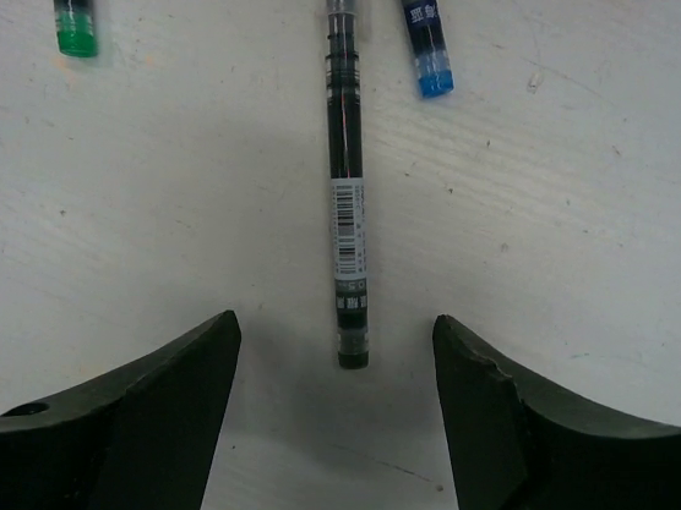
distance between pixel (447, 187) and pixel (410, 175) (cm) = 1.2
range to pixel (368, 26) (cm) = 14.2
pixel (76, 415) camera depth (cm) = 7.1
camera-to-pixel (10, 263) distance (cm) = 16.1
pixel (410, 175) depth from viewpoint (cm) = 14.6
